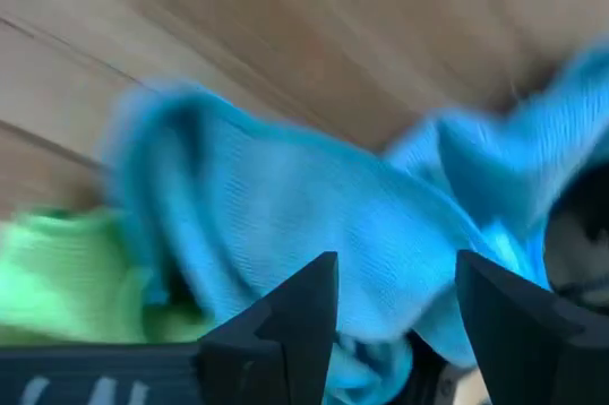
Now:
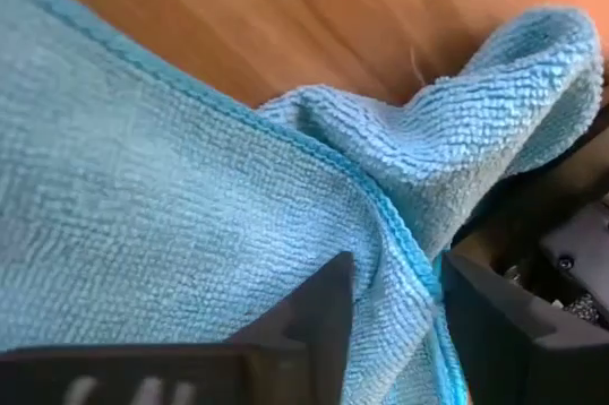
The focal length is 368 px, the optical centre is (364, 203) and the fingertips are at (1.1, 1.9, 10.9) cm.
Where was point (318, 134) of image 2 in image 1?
[450, 146]
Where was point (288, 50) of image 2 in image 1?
[417, 84]
